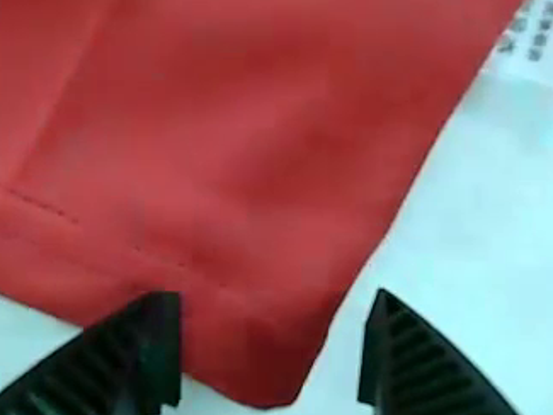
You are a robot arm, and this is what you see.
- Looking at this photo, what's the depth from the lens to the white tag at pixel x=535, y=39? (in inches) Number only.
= 5.1
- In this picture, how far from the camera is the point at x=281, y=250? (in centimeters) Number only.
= 13.7
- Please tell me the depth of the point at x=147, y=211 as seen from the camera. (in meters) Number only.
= 0.133
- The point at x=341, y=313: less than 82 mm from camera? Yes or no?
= no
